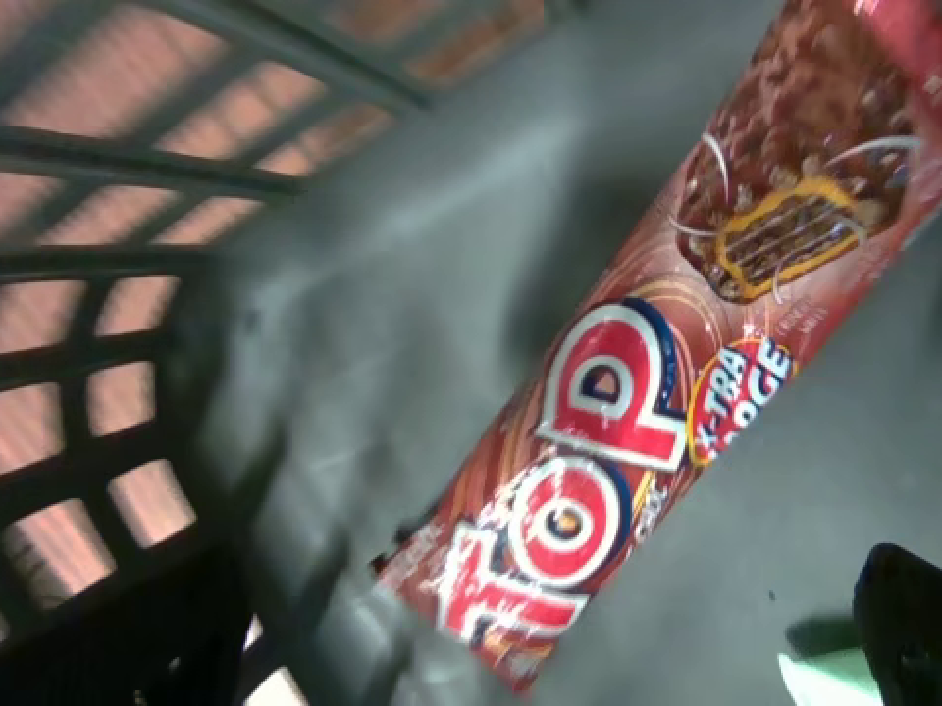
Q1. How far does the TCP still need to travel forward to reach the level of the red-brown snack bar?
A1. About 5 cm

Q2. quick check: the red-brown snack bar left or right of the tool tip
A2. Right

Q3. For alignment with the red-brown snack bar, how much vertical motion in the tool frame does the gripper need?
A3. Up 6 cm

